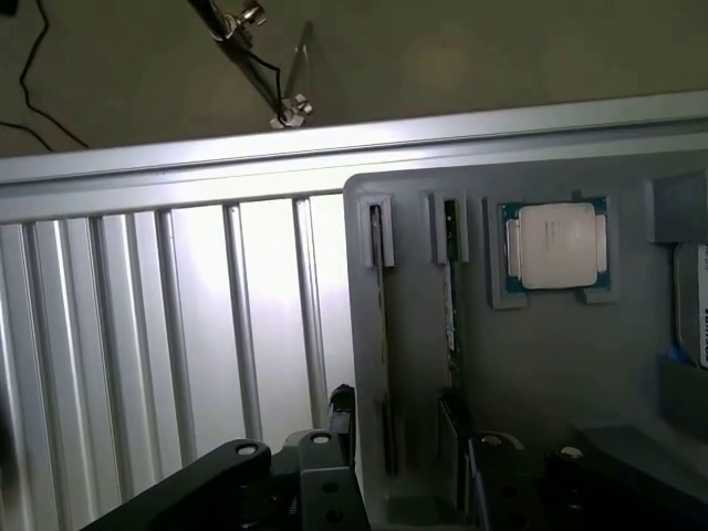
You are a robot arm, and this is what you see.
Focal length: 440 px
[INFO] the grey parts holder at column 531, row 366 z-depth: 22.9 cm.
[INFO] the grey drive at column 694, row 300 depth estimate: 20.6 cm.
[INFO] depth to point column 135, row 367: 25.0 cm.
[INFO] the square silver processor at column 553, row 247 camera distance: 21.3 cm.
